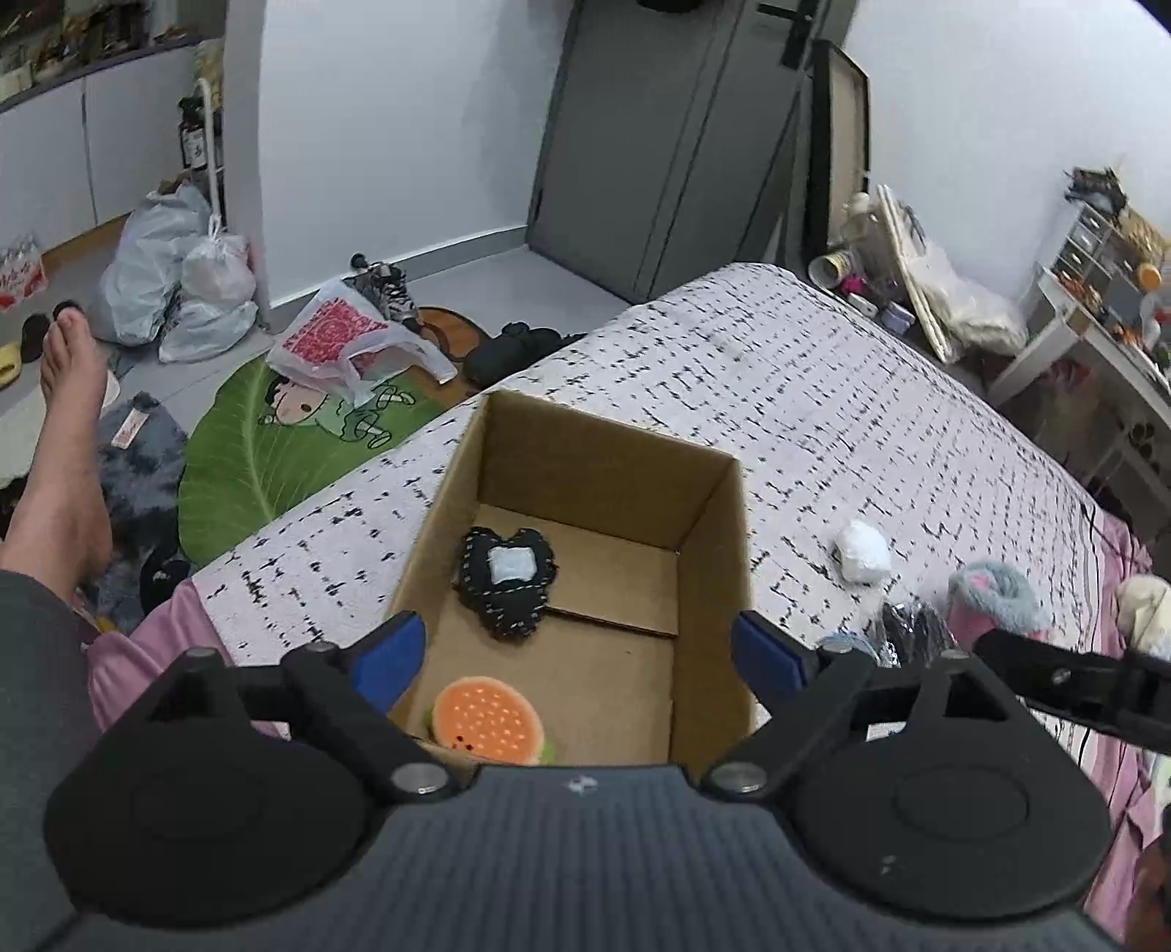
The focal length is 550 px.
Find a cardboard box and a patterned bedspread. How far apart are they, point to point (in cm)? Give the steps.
Cardboard box: at (628, 676), depth ≈ 29.7 cm
Patterned bedspread: at (839, 425), depth ≈ 51.1 cm
Offset across the image ≈ 29.4 cm
Depth offset = 51.1 − 29.7 = 21.4 cm
Straight-line distance = √(offset across the image² + depth offset²) = √(29.4² + 21.4²) = 36.4 cm
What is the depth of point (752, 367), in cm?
54.1
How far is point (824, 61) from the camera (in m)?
0.637
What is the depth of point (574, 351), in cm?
49.8
